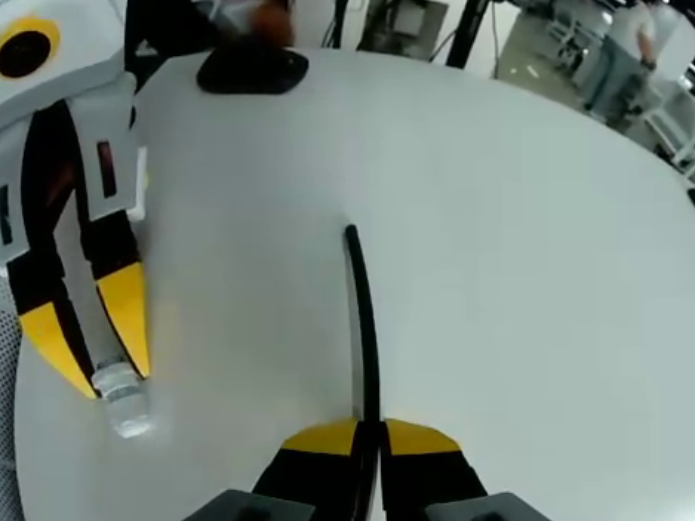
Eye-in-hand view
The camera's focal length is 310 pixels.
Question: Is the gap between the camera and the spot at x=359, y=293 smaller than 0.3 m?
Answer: Yes.

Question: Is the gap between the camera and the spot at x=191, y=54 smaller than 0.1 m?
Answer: No.

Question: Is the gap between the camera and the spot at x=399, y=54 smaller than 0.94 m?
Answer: No.

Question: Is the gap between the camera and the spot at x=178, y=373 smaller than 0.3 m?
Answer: Yes.

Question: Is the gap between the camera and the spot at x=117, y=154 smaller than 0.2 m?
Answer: Yes.

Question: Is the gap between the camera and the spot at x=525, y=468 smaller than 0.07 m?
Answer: No.

